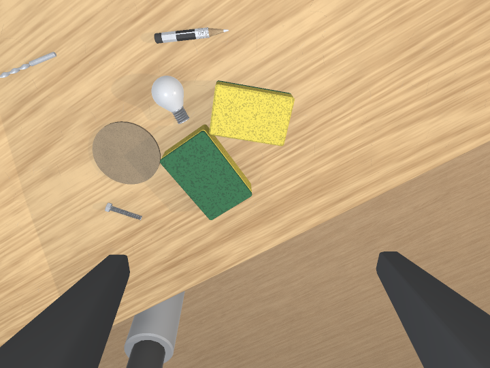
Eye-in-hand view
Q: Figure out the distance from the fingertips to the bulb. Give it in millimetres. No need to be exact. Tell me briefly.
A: 292 millimeters from the fingertips.
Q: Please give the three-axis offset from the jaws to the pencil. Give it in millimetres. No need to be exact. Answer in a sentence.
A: I'd say 59 millimeters to the left, 84 millimeters up and 304 millimeters forward.
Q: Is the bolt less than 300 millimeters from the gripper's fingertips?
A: No.
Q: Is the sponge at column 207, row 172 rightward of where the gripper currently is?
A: No.
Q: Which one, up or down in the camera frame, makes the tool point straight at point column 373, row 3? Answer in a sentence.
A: Shift up.
